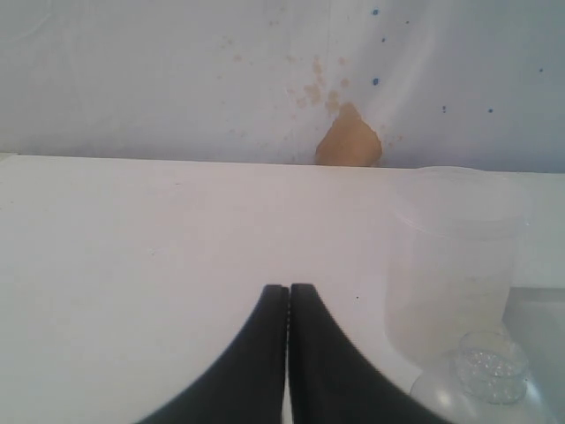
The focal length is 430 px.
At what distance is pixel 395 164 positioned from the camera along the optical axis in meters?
0.747

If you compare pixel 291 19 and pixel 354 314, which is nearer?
pixel 354 314

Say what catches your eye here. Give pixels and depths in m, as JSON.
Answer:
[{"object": "lid", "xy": [485, 375], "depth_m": 0.275}, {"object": "container", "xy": [455, 256], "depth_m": 0.294}]

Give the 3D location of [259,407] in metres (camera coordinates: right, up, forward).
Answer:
(-0.003, -0.031, 0.063)

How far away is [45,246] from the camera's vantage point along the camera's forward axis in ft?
1.696

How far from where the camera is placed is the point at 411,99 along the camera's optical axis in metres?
0.692

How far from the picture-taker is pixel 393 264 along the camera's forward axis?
0.346 metres

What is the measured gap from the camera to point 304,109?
717mm

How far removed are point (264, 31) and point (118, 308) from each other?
45.1cm

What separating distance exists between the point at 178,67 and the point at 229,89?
8.8 centimetres

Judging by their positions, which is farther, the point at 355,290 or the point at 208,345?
the point at 355,290

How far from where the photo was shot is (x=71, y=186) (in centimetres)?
66.3

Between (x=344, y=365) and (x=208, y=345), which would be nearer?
(x=344, y=365)

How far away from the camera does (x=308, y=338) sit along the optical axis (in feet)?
0.284

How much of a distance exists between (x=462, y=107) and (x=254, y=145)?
342 mm

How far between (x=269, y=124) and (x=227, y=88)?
3.55 inches

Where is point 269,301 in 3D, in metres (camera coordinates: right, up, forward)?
(-0.003, -0.026, 0.103)

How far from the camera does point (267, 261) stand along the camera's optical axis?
1.601 ft
